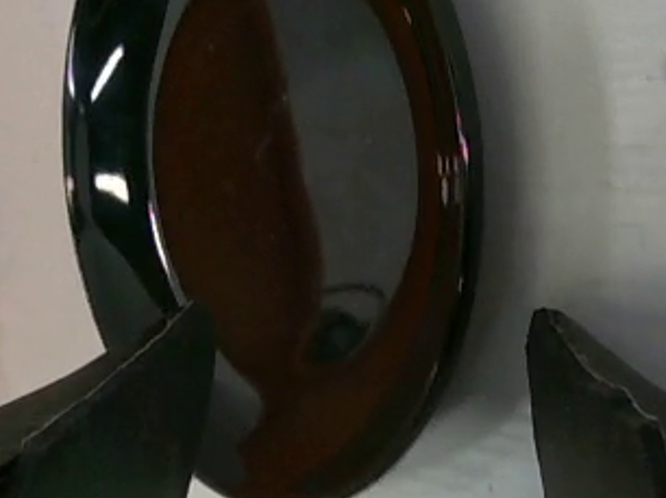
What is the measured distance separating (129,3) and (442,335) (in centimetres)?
12.6

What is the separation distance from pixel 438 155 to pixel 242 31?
73 mm

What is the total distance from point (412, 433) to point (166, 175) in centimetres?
10.4

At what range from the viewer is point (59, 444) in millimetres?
89

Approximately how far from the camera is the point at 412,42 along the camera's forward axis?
143 millimetres

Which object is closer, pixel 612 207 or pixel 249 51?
pixel 612 207

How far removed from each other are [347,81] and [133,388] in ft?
0.27

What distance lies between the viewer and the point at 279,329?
194 millimetres

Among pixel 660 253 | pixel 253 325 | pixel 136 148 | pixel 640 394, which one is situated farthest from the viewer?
pixel 136 148

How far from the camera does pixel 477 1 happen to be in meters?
0.15

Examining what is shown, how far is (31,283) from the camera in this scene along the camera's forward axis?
32.3 cm

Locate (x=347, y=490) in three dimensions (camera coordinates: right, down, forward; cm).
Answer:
(0.3, 4.7, 16.6)

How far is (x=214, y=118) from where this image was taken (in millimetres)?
205

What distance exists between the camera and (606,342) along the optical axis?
13.8 centimetres

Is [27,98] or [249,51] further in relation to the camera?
[27,98]

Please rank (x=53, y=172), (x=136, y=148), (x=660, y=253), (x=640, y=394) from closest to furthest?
(x=640, y=394) < (x=660, y=253) < (x=136, y=148) < (x=53, y=172)

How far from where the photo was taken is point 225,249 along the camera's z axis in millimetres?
208

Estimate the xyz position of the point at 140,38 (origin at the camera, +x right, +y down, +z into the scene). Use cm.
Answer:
(-4.8, -5.3, 21.9)

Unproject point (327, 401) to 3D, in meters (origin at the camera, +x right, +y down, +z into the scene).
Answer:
(-0.001, 0.032, 0.178)

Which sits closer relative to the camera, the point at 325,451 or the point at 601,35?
the point at 601,35

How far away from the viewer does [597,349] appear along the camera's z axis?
0.12 meters

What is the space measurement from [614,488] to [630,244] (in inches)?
2.07

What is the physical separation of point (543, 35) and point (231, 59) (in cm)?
8.2
